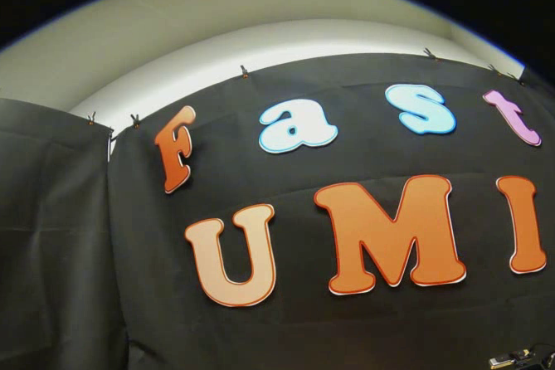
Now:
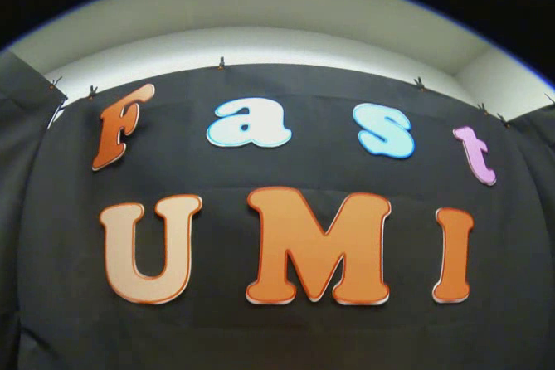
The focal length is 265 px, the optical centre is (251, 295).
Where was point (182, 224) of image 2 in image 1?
[260, 231]
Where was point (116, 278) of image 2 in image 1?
[210, 287]
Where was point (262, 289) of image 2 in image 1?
[343, 281]
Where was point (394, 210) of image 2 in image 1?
[454, 186]
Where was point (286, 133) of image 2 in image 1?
[332, 129]
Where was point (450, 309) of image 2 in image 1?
[529, 280]
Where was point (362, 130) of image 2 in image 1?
[402, 112]
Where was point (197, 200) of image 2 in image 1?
[268, 207]
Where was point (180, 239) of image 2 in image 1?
[261, 245]
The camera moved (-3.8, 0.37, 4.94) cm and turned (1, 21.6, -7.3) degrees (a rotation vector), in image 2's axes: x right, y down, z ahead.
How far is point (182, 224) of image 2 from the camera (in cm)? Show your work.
Match in image 1: (260, 231)
Lens distortion: too large to triangulate
Depth ≈ 63.3 cm
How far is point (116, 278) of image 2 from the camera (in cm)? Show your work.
Match in image 1: (210, 287)
Lens distortion: too large to triangulate
Depth ≈ 64.5 cm
